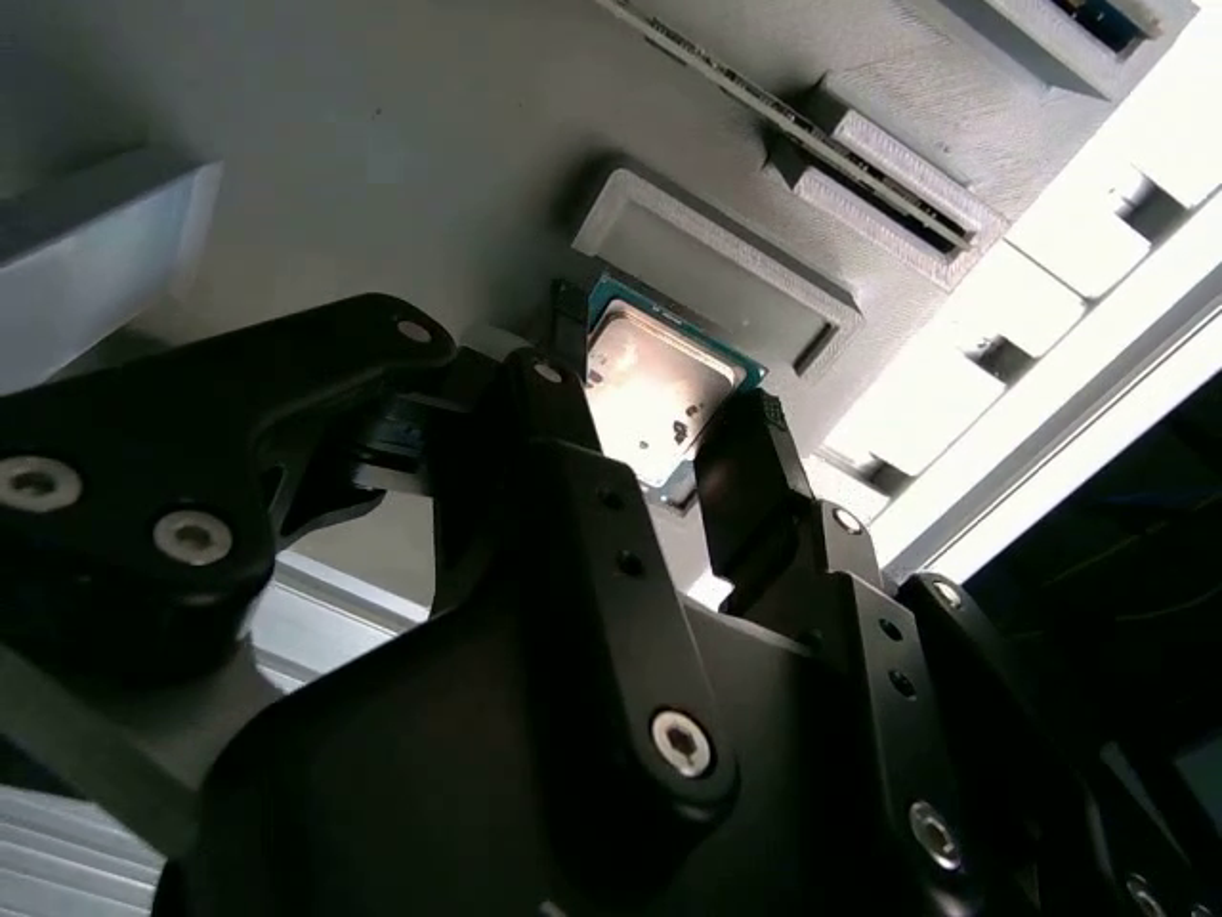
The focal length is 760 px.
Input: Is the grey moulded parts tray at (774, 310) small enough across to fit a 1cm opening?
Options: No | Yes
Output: No
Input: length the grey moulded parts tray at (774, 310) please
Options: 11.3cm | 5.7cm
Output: 5.7cm
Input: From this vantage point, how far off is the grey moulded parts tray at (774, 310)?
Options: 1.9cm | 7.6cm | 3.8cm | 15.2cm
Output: 15.2cm
